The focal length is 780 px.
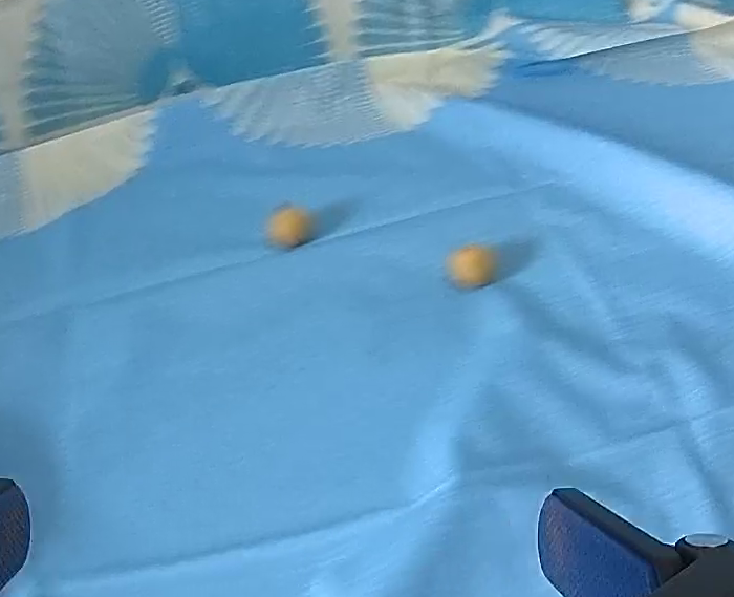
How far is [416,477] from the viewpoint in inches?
13.84

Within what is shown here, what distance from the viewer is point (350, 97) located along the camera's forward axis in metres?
0.625

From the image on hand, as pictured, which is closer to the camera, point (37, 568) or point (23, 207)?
point (37, 568)

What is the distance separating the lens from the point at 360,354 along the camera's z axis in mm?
424

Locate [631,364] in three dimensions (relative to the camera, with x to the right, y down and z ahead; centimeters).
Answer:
(13.7, 3.3, 38.9)

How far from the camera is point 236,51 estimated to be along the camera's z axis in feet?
2.151

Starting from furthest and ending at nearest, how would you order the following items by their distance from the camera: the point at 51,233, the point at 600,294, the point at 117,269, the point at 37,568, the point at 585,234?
the point at 51,233 > the point at 117,269 > the point at 585,234 > the point at 600,294 > the point at 37,568

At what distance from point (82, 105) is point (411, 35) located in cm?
29.8

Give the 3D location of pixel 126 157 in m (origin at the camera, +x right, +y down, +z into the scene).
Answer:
(-0.193, -0.115, 0.610)

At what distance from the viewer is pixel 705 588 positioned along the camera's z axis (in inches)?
3.16

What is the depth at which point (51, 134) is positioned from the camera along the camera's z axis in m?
0.643

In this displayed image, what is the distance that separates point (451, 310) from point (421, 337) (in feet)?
0.086

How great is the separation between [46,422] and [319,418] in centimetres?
15.8

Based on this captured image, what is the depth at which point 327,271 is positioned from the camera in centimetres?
48.2

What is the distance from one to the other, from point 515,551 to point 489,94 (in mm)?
407

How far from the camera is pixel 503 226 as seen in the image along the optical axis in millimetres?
492

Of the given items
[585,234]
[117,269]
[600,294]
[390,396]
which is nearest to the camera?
[390,396]

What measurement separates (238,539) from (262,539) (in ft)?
0.037

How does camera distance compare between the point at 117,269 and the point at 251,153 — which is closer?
the point at 117,269

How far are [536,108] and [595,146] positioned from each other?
0.321 ft

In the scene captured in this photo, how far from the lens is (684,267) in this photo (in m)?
0.438

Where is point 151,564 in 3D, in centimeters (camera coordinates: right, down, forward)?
(-9.6, 12.1, 33.3)

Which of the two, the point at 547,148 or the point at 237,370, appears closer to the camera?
the point at 237,370
